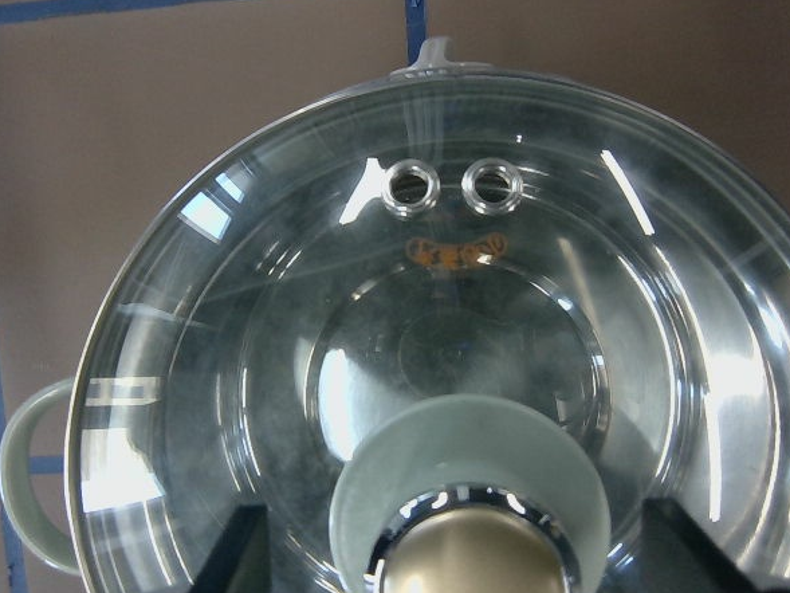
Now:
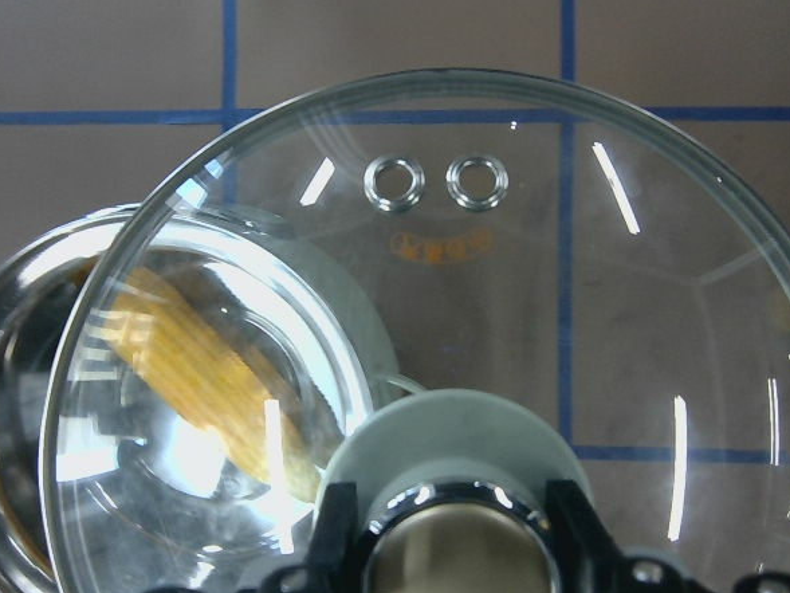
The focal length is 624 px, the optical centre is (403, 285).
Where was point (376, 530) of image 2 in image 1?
moved
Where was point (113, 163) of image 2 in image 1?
[247, 57]
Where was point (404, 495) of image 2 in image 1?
moved
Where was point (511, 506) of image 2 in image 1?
moved
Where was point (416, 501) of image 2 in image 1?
moved
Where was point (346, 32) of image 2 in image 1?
out of view
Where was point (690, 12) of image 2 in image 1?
out of view
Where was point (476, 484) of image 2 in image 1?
moved
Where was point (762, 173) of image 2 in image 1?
out of view
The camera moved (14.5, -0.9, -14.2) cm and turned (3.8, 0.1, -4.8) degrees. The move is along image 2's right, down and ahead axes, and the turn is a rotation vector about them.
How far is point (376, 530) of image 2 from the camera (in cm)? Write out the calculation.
Same point in image 1: it moved, so can't triangulate
Depth ≈ 13.3 cm
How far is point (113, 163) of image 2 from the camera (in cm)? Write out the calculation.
Same point in image 1: (247, 57)
Lens distortion: small
With the camera's turn undone = (247, 57) rotated by (-3.8, -0.1, 4.8) degrees = (267, 91)
Parallax in x = 267 − 113 = 154 px
Pixels from centre = 267 − 403 = -136 px
Depth = (focal length × move right − pixels from centre × move ahead) / parallax = (624 × 14.5 − (-136) × (-14.2)) / 154 = (9048 − 1931.2) / 154 = 7116.8 / 154 = 46.2 cm
